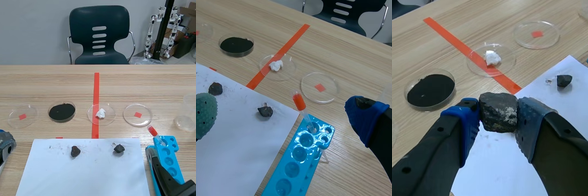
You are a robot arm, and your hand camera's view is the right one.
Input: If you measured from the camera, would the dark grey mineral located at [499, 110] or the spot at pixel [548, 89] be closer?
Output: The dark grey mineral located at [499, 110] is closer.
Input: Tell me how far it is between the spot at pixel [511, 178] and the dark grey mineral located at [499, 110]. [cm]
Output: About 15.8 cm.
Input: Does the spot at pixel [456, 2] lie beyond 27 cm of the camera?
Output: Yes.
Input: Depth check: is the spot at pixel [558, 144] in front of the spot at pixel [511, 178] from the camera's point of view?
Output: Yes.
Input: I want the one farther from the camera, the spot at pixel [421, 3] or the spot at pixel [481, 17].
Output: The spot at pixel [421, 3], by depth.
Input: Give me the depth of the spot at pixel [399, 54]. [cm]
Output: About 44.0 cm.
